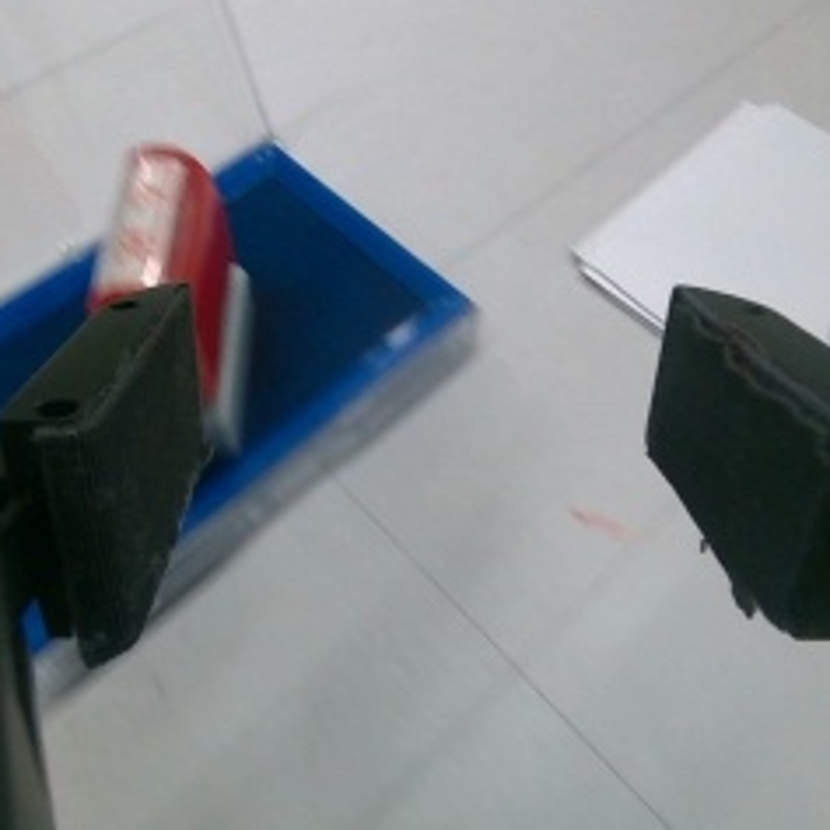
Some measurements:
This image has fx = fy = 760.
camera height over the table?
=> 17.4 centimeters.
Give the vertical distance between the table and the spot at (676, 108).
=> 0.0 centimeters.
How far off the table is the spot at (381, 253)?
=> 1.5 centimeters.
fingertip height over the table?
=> 8.3 centimeters.
